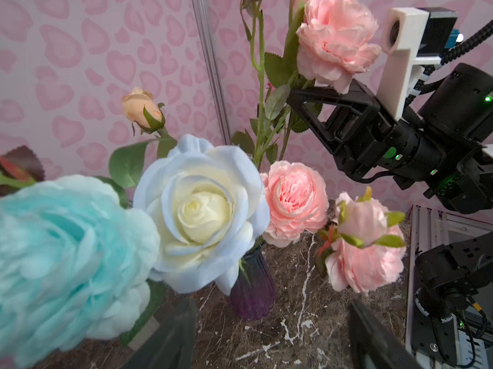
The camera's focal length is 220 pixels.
> is the purple vase near 253,292 on the gripper's right side
No.
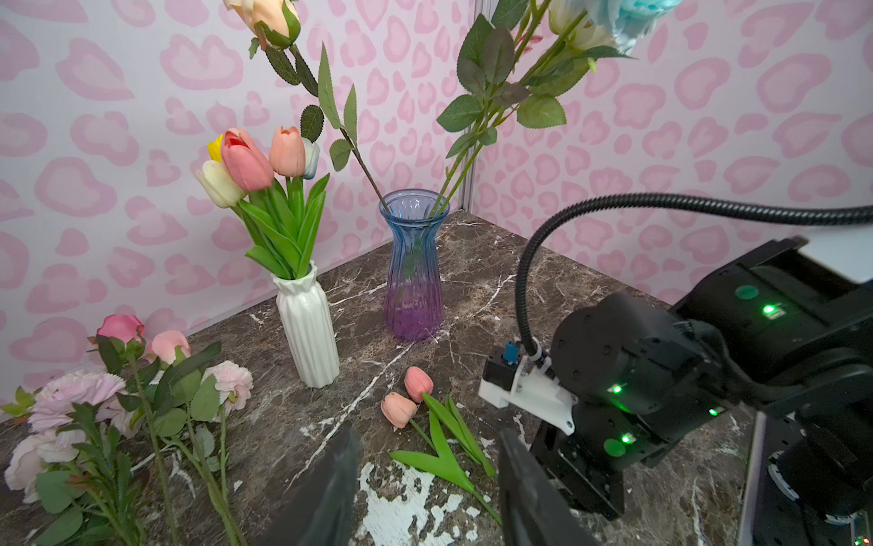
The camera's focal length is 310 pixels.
> is the salmon-pink tulip near 286,150 on the gripper's right side
No.
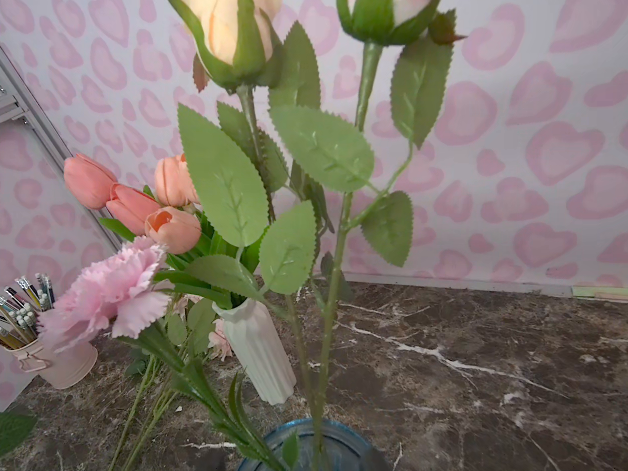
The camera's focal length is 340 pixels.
> is the pink carnation near 110,292 on the gripper's right side
No.
